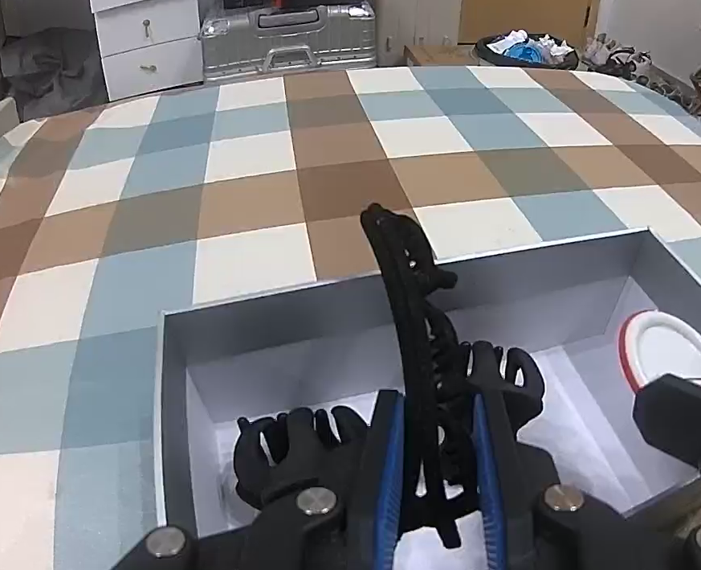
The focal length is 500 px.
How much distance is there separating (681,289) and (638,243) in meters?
0.027

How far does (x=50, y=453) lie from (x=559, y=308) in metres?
0.227

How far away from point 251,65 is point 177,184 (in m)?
1.035

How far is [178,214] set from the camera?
0.299 m

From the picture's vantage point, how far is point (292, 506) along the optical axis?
78mm

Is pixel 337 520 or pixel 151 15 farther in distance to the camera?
pixel 151 15

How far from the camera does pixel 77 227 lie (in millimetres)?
297

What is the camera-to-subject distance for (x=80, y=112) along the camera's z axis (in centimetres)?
43.0

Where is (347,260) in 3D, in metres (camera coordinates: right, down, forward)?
(-0.002, -0.013, 0.260)

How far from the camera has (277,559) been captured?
0.066 metres

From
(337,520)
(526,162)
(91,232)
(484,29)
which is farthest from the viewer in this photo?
(484,29)

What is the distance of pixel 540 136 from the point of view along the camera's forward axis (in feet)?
1.202

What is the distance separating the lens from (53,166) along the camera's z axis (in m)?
0.359

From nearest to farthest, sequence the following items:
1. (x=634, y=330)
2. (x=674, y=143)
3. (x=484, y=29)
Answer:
(x=634, y=330) < (x=674, y=143) < (x=484, y=29)

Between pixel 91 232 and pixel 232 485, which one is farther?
pixel 91 232

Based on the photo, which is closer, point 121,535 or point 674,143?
point 121,535

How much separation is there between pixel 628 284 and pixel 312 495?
0.166 meters

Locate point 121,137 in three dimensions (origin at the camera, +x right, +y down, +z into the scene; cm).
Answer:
(-20.7, -12.7, 39.2)

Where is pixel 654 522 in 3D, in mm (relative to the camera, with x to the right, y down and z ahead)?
(85, 70, 111)

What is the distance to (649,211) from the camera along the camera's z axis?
287mm

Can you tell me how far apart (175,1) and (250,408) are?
58.03 inches

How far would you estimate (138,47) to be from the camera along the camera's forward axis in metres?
1.310

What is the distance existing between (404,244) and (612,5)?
2.497m
